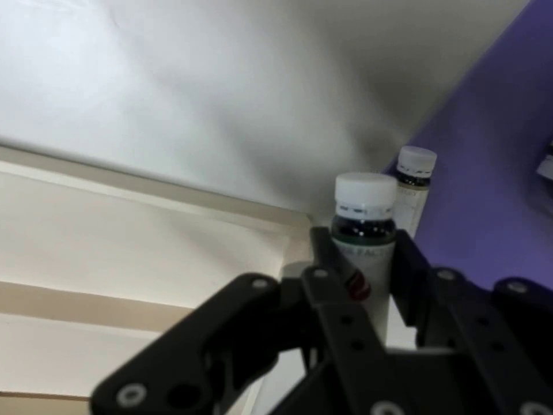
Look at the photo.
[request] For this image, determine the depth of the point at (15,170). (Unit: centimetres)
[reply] That's 20.9 centimetres.
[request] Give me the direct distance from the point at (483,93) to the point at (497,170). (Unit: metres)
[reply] Roughly 0.056 metres in a straight line.
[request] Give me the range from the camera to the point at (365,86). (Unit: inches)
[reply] Estimated at 9.7 inches.
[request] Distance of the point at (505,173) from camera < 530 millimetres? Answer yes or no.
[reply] yes
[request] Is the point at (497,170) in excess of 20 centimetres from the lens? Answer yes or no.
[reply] yes
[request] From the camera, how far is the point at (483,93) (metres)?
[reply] About 0.259 metres.
